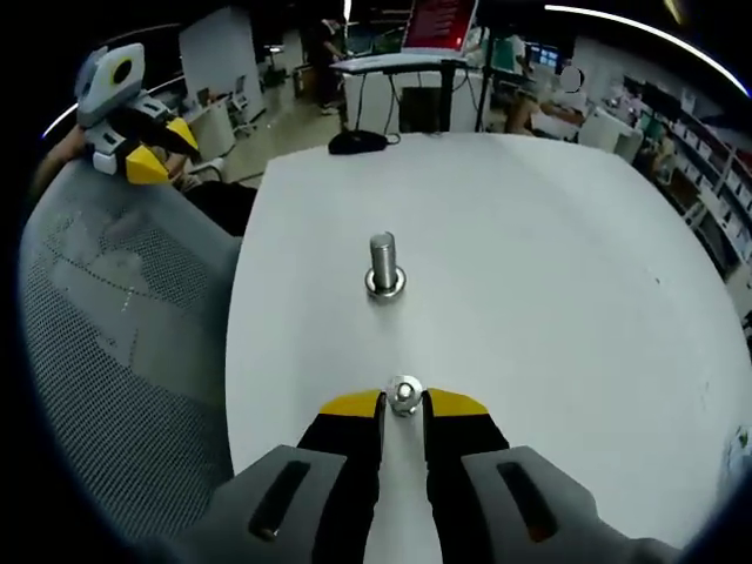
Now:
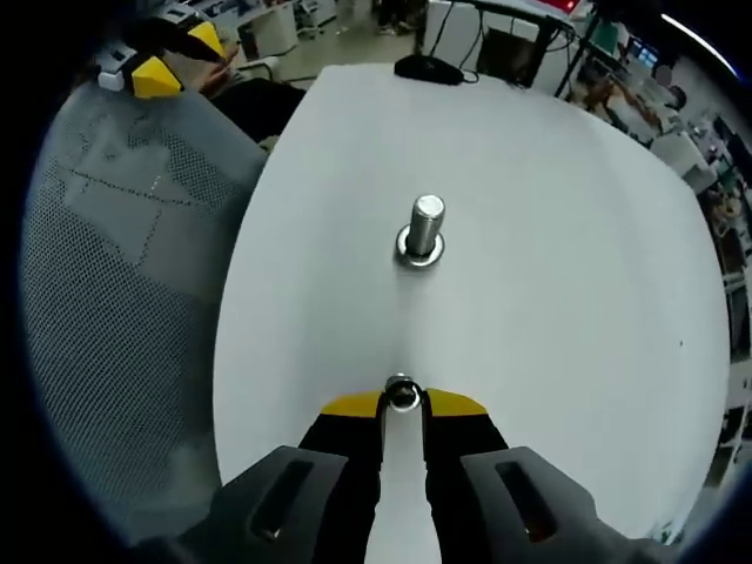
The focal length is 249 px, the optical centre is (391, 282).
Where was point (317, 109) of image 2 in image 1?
[273, 197]
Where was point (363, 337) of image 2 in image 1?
[359, 368]
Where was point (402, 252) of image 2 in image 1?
[372, 289]
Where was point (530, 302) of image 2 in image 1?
[495, 299]
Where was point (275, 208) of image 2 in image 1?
[257, 283]
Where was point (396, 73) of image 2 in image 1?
[331, 152]
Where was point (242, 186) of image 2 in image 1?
[223, 271]
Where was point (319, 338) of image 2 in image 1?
[320, 380]
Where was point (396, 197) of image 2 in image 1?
[356, 252]
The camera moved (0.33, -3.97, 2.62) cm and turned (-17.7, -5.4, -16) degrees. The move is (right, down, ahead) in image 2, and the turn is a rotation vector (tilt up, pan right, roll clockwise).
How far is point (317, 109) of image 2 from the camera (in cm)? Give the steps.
Match in image 1: (273, 197)
Lens distortion: too large to triangulate
Depth ≈ 26.8 cm
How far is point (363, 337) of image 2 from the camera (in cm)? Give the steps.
Match in image 1: (359, 368)
Lens distortion: small
With the camera's turn undone = (359, 368) rotated by (17.7, 5.4, 16) degrees = (373, 280)
Disparity in y = 280 - 337 = -57 px
Pixels from centre = 280 - 282 = -2 px
Depth = (focal length · move down - pixels from centre · move ahead) / disparity = (249 · (-3.97) - (-2) · 2.62) / (-57) = (-988.53 - (-5.24)) / (-57) = -983.29 / (-57) = 17.3 cm
